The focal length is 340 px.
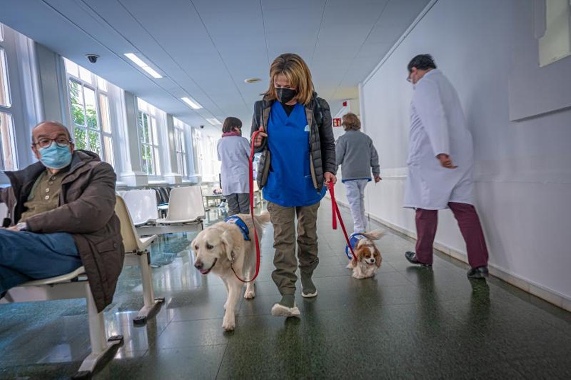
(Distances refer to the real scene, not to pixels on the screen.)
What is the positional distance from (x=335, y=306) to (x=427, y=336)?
0.66 meters

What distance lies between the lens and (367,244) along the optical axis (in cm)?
296

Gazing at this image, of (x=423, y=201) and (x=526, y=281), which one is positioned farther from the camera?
(x=423, y=201)

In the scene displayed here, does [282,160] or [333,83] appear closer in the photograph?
[282,160]

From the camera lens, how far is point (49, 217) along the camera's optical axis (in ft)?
5.64

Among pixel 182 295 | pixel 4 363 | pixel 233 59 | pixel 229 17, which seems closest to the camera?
pixel 4 363

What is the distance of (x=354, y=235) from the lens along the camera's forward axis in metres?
3.28

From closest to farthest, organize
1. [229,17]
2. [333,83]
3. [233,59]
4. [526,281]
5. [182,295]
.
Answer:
1. [526,281]
2. [182,295]
3. [229,17]
4. [233,59]
5. [333,83]

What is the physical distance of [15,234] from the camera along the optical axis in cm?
162

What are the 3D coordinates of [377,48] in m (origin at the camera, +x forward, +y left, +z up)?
(5.65, -1.52, 2.33)

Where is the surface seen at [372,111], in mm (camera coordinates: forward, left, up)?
(6645, -1696, 1530)

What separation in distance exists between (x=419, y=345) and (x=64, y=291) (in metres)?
1.84

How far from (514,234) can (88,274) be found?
2.75 metres

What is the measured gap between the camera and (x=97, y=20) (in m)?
4.30

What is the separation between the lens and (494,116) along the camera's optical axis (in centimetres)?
267

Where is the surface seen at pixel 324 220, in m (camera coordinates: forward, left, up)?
(7.05, -0.80, -0.63)

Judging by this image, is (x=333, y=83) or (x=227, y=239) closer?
(x=227, y=239)

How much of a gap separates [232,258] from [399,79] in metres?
4.07

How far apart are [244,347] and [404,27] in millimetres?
4713

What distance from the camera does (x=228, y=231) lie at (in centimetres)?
222

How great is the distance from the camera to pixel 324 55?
6.01 metres

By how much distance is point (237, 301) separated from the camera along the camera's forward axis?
2170 mm

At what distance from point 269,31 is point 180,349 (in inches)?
173
